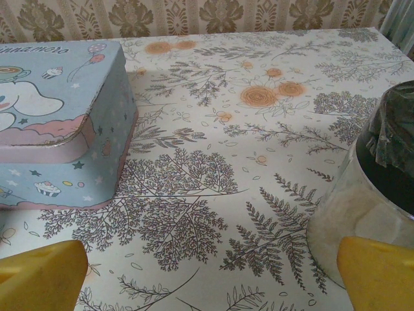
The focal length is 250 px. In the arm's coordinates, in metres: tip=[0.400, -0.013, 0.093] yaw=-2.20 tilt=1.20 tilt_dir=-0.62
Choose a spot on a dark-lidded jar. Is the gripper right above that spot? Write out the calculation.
Dark-lidded jar: at (368, 195)
Going straight down, the gripper lands at: (215, 305)
Offset right in the picture ≈ 0.068 m
Offset up in the picture ≈ 0.022 m
Picture right, in the arm's axes = (cos(yaw), sin(yaw)) = (cos(-2.20), sin(-2.20)) = (-0.589, -0.808)
Picture up, in the arm's axes = (-sin(yaw), cos(yaw)) = (0.808, -0.589)
Move = offset right × picture right + offset up × picture up = 0.068 × (-0.589, -0.808) + 0.022 × (0.808, -0.589) = (-0.022, -0.068) m
Goal = tip + move = (0.400, -0.013) + (-0.022, -0.068) = (0.378, -0.081) m
Distance to move = √((-0.022)² + (-0.068)²) = 0.071 m
Lined up (within 0.02 m)? 0.071 ≥ 0.02, so no
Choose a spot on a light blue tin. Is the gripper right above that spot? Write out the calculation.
Light blue tin: at (58, 123)
Going straight down, the gripper lands at: (215, 305)
Offset right in the picture ≈ -0.092 m
Offset up in the picture ≈ 0.080 m
Picture right, in the arm's axes = (cos(yaw), sin(yaw)) = (cos(-2.20), sin(-2.20)) = (-0.589, -0.808)
Picture up, in the arm's axes = (-sin(yaw), cos(yaw)) = (0.808, -0.589)
Move = offset right × picture right + offset up × picture up = -0.092 × (-0.589, -0.808) + 0.080 × (0.808, -0.589) = (0.119, 0.027) m
Goal = tip + move = (0.400, -0.013) + (0.119, 0.027) = (0.519, 0.014) m
Distance to move = √(0.119² + 0.027²) = 0.122 m
Lined up (within 0.02 m)? 0.122 ≥ 0.02, so no
